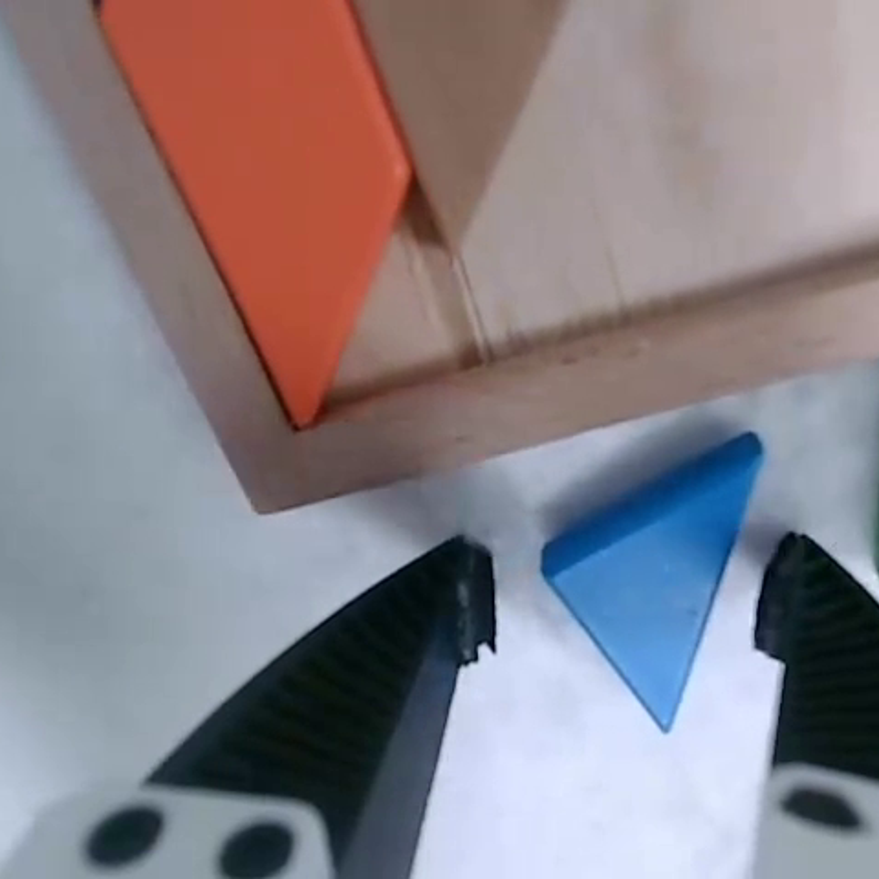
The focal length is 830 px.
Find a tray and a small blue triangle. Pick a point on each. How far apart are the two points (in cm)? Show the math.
Tray: pixel (661, 358), depth ≈ 10.7 cm
Small blue triangle: pixel (658, 559), depth ≈ 11.8 cm
Gap across the image ≈ 2.8 cm
Depth gap = 11.8 - 10.7 = 1.1 cm
Distance = √(gap across the image² + depth gap²) = √(2.8² + 1.1²) = 3.0 cm
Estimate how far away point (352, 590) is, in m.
0.128
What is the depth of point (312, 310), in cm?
10.1
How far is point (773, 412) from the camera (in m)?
0.117
